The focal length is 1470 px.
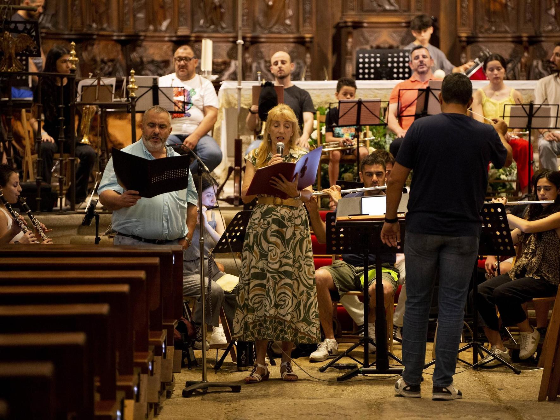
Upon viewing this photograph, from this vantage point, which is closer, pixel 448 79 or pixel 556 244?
pixel 448 79

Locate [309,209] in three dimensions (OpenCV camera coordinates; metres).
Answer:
(0.17, -0.01, 8.63)

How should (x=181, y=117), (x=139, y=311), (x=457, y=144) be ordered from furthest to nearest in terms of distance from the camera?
(x=181, y=117)
(x=457, y=144)
(x=139, y=311)

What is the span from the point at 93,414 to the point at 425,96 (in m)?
10.8

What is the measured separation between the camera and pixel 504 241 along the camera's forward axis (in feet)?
29.9

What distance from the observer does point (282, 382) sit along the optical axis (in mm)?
8592

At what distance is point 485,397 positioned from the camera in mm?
7855

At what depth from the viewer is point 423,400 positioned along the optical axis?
7489 mm

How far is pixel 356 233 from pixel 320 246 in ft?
12.5

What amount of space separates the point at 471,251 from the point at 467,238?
79 mm

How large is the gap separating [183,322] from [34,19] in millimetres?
5835

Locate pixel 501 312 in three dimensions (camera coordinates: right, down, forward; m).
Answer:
(1.48, 0.69, 9.84)

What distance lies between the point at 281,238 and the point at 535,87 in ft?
27.8

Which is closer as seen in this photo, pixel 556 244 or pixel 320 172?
pixel 556 244

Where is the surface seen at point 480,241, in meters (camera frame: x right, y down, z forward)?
(1.24, 0.20, 9.13)

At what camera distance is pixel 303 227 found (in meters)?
8.56

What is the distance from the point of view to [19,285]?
4.78 m

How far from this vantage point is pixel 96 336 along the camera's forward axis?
3824 millimetres

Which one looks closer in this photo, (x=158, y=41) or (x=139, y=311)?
(x=139, y=311)

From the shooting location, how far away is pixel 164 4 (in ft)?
69.9

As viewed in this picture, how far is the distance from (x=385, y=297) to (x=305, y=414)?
318 cm

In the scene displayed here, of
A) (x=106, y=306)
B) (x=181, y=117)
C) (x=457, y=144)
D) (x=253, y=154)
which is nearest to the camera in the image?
(x=106, y=306)

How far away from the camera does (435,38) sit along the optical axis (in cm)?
2141
